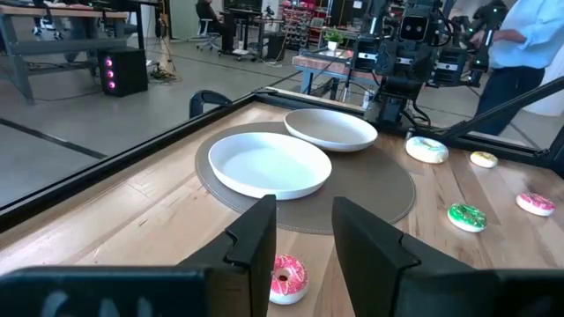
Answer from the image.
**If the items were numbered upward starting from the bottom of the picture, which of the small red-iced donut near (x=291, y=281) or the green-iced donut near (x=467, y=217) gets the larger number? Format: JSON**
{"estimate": "the green-iced donut"}

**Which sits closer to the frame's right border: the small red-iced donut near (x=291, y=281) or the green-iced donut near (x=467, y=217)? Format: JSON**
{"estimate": "the green-iced donut"}

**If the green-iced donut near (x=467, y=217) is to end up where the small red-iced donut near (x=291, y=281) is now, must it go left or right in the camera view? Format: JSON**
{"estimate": "left"}

